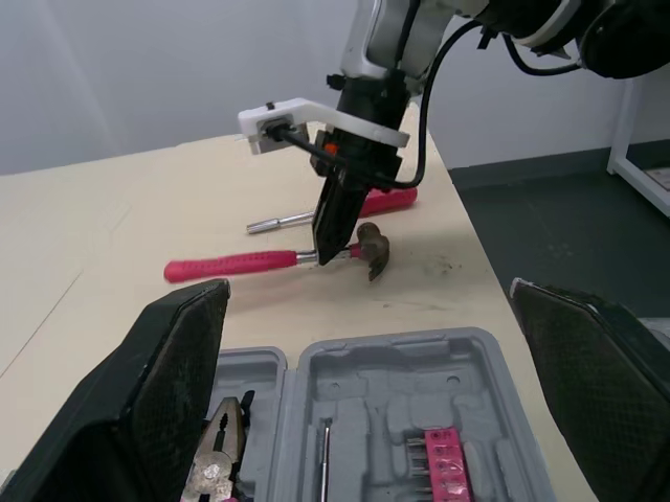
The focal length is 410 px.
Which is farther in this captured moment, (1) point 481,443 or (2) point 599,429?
(1) point 481,443

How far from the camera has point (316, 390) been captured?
24.4 centimetres

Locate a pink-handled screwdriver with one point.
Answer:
[387,198]

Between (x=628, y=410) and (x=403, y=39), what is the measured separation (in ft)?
0.80

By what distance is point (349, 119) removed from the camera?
0.862 feet

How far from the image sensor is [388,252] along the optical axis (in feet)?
1.15

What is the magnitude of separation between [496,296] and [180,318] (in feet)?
0.86

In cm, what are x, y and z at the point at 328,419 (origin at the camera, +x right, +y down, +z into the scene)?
(-0.5, 9.2, 22.5)

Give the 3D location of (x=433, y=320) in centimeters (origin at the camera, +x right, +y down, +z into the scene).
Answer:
(6.7, 4.7, 28.6)

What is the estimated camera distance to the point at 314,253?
13.62 inches

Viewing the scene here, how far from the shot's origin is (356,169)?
0.889ft

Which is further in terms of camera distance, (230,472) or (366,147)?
(366,147)

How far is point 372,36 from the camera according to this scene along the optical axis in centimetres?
25.2

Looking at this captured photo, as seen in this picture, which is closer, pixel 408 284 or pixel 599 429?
pixel 599 429

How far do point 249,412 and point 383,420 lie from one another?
0.254 ft

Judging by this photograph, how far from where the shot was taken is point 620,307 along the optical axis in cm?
7.3

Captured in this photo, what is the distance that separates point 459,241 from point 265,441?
0.732ft

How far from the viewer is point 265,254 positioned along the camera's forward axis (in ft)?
1.12
